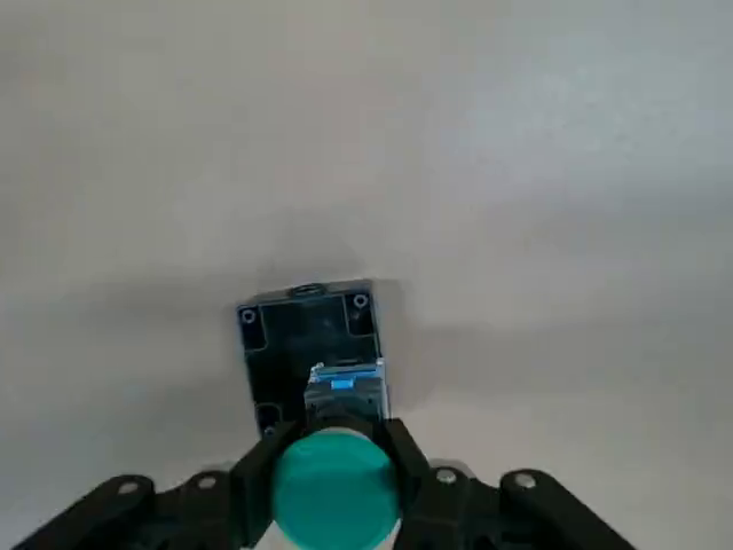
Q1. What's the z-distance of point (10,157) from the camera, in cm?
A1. 25.3 cm or so.

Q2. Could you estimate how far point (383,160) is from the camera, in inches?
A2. I'd estimate 9.6 in.

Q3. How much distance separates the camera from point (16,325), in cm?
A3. Its depth is about 26.7 cm.

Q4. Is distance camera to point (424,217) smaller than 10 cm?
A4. no

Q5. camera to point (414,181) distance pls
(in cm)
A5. The camera is 24.5 cm from point (414,181).

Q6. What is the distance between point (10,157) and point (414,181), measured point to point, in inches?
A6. They're about 9.1 in apart.

